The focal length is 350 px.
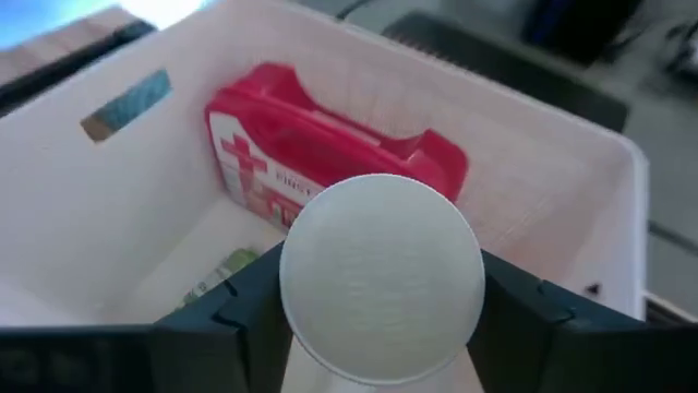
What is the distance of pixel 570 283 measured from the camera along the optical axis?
0.232 metres

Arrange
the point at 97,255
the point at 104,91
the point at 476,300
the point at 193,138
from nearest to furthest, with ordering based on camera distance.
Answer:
the point at 476,300 < the point at 104,91 < the point at 97,255 < the point at 193,138

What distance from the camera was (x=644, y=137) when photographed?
1863 mm

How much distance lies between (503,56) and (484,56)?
0.406 feet

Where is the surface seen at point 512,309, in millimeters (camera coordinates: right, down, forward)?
(33, 22, 71)

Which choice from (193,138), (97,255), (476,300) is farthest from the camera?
(193,138)

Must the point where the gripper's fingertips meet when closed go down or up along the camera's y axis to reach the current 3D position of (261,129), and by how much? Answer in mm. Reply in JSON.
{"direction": "up", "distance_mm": 77}

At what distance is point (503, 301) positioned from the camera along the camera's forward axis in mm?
74

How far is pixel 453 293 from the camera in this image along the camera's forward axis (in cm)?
7.5

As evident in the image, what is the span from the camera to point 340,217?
7.9 centimetres

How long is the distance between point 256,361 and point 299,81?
311mm

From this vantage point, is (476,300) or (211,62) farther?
(211,62)

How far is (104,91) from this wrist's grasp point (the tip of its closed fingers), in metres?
0.255

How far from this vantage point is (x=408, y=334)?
0.074 meters

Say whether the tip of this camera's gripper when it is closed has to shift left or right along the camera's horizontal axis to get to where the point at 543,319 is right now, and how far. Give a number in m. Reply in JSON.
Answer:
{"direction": "right", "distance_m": 0.023}

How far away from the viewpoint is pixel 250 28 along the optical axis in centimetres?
33.8

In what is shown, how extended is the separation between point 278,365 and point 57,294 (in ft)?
0.971

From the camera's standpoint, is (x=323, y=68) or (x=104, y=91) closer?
(x=104, y=91)

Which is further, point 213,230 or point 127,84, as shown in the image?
point 213,230

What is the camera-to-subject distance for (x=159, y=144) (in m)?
0.320

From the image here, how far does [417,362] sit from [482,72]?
2.222 meters

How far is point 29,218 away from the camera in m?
0.238

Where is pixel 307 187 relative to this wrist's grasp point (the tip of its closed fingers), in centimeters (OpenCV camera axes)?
(-4.8, -2.8, 21.4)

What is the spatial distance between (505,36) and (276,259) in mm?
2641

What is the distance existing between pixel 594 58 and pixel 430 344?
269.8cm

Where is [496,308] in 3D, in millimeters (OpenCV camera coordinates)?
(32, 24, 76)

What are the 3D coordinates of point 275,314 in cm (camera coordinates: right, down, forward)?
(-1.5, 2.5, 7.6)
